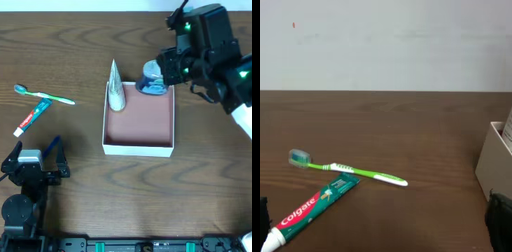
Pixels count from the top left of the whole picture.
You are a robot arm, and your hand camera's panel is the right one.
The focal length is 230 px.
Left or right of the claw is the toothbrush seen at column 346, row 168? Should be left.
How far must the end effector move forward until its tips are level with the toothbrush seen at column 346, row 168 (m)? That'd be 0.212 meters.
